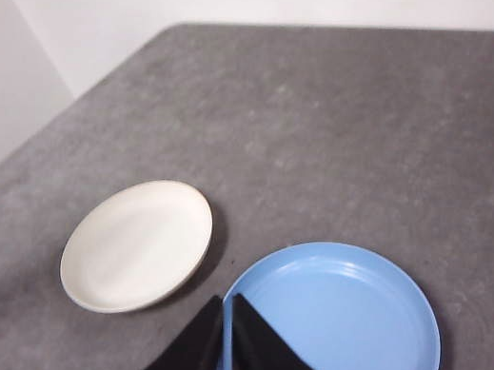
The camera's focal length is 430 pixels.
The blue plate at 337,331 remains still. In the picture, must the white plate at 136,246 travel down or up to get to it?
down
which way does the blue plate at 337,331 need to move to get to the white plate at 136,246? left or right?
left
